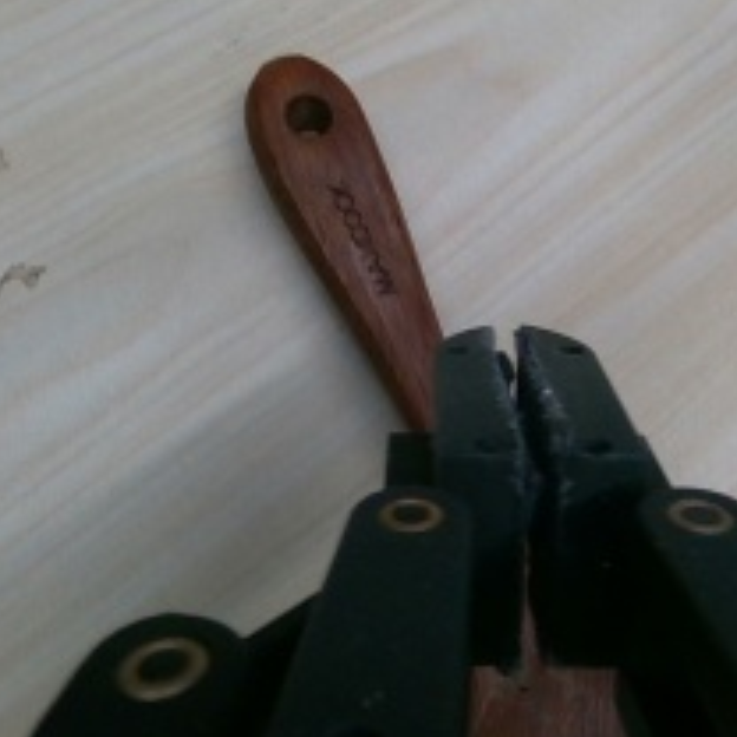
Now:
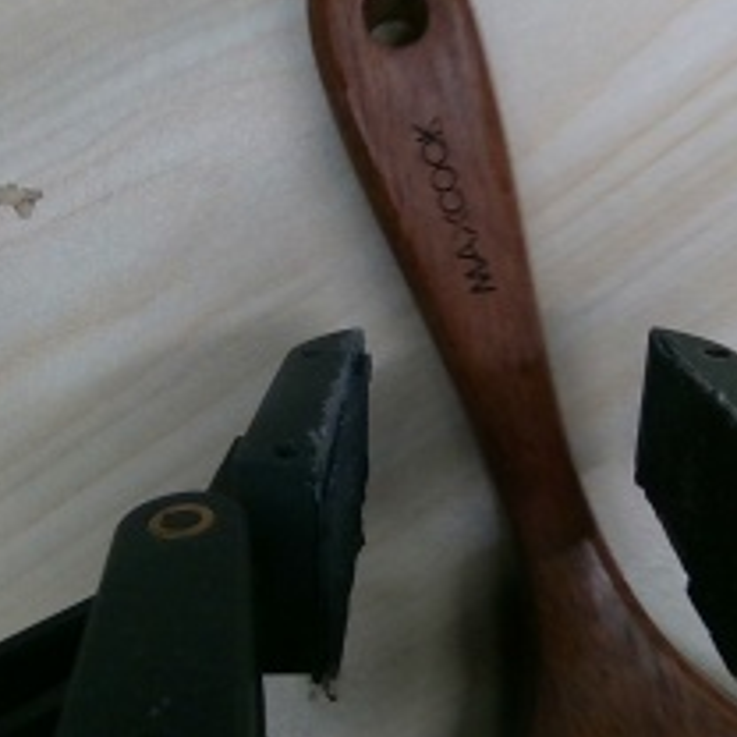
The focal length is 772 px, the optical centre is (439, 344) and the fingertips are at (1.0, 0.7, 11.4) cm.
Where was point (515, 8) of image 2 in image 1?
[396, 117]
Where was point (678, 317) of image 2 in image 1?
[543, 316]
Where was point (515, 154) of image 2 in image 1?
[405, 208]
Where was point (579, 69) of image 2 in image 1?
[446, 153]
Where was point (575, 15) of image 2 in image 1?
[439, 118]
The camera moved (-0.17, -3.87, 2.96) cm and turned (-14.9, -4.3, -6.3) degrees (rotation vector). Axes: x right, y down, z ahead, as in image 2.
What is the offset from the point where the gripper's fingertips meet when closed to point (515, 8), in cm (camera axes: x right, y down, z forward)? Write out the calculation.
Same point in image 1: (396, 117)
Lens distortion: small
Without the rotation = (396, 117) rotated by (14.9, 4.3, 6.3) degrees = (493, -125)
Parallax in y = -125 - 8 = -133 px
Pixels from centre = -125 - 344 = -469 px
Depth = (focal length * move down - pixels from centre * move ahead) / parallax = (772 * (-3.87) - (-469) * 2.96) / (-133) = (-2987.64 - (-1388.24)) / (-133) = -1599.4 / (-133) = 12.0 cm
Right of the camera = (x - centre x) * depth / focal length = (515 - 439) * 12.0 / 772 = 1.2 cm
Down from the camera = (y - centre y) * depth / focal length = (8 - 344) * 12.0 / 772 = -5.2 cm
Offset = (right, down, depth) - fingertips = (1.2, -5.2, 12.0) - (1.0, 0.7, 11.4) = (0.2, -5.9, 0.6) cm
Would closing now pinch that exact spot? no
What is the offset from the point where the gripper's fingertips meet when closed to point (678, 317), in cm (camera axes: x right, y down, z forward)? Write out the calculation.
Same point in image 1: (543, 316)
Lens distortion: small
Without the rotation = (543, 316) rotated by (14.9, 4.3, 6.3) degrees = (623, 123)
Parallax in y = 123 - 317 = -194 px
Pixels from centre = 123 - 344 = -221 px
Depth = (focal length * move down - pixels from centre * move ahead) / parallax = (772 * (-3.87) - (-221) * 2.96) / (-194) = (-2987.64 - (-654.16)) / (-194) = -2333.48 / (-194) = 12.0 cm
Right of the camera = (x - centre x) * depth / focal length = (678 - 439) * 12.0 / 772 = 3.7 cm
Down from the camera = (y - centre y) * depth / focal length = (317 - 344) * 12.0 / 772 = -0.4 cm
Offset = (right, down, depth) - fingertips = (3.7, -0.4, 12.0) - (1.0, 0.7, 11.4) = (2.7, -1.1, 0.6) cm
Would closing now pinch that exact spot? maybe
